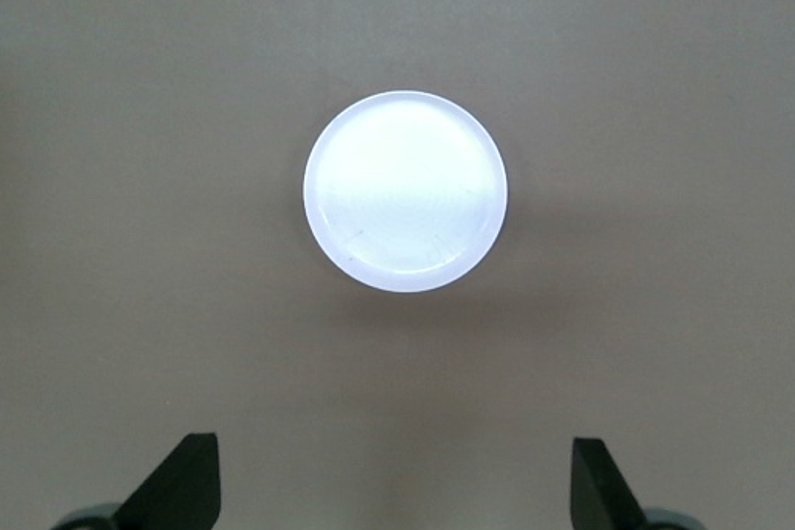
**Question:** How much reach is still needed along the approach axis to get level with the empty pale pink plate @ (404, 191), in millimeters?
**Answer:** The empty pale pink plate @ (404, 191): 397 millimeters.

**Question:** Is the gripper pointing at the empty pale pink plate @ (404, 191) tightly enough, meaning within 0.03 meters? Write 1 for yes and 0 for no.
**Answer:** 0

